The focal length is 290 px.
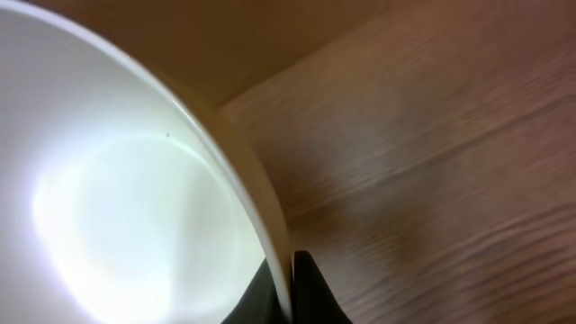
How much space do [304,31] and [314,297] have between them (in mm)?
315

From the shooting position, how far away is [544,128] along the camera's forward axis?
0.261 metres

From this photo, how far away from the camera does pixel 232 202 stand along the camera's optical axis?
0.460 ft

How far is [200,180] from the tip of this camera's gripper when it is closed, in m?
0.070

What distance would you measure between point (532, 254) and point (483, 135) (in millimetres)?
111

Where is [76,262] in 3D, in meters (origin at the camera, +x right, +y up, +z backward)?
(-0.120, -0.058, -0.166)

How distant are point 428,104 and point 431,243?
0.135 meters

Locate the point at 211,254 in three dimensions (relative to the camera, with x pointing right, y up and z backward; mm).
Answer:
(-38, -47, -147)

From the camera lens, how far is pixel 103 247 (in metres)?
0.162

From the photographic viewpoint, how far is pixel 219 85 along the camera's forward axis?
341 mm

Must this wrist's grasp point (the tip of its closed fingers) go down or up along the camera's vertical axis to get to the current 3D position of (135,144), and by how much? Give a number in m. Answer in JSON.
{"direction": "up", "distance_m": 0.043}

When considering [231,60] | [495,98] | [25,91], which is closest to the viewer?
[25,91]

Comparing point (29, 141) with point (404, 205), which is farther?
point (404, 205)

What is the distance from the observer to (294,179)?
31.8 cm

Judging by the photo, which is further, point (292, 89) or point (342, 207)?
point (292, 89)

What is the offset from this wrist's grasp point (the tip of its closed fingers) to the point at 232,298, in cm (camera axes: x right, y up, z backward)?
(-2.6, -3.3, -4.9)

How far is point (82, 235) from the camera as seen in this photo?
164 millimetres

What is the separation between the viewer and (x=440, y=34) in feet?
0.965

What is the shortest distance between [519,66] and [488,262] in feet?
0.606

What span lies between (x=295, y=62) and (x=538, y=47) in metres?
0.233

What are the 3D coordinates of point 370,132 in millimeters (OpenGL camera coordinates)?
(88, 29, -302)

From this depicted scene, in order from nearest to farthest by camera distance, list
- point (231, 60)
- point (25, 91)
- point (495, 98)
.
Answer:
point (25, 91) → point (495, 98) → point (231, 60)

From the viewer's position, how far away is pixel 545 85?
0.264 meters

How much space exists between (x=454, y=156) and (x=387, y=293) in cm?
14.8

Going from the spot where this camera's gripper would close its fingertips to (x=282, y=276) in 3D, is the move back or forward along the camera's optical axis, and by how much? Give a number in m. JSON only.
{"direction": "back", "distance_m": 0.022}

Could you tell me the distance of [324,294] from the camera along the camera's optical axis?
0.065m

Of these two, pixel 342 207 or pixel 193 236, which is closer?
pixel 193 236
